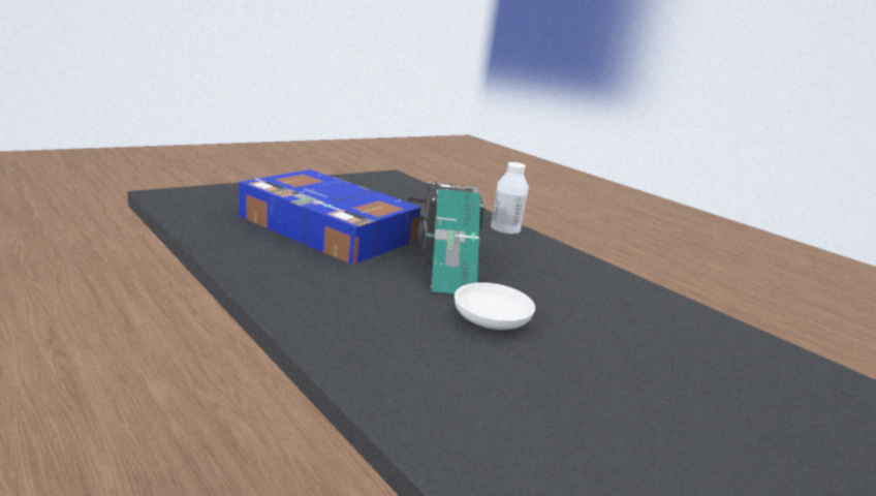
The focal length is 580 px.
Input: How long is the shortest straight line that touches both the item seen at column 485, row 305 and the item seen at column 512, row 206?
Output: 29 centimeters.
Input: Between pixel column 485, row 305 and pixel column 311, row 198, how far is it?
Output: 33 centimeters.
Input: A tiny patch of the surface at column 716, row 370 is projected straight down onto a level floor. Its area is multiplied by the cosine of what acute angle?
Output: 0 degrees.
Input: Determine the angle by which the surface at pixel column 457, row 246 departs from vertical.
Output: 44 degrees.
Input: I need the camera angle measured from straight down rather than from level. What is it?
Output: 69 degrees.
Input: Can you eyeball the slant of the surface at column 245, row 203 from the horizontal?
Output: 90 degrees.
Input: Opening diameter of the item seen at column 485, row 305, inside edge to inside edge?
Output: 10 centimeters.
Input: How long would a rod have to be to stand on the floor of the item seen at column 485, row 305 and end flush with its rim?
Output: 2 centimeters.
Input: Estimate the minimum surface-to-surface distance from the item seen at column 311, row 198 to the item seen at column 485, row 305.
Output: 18 centimeters.
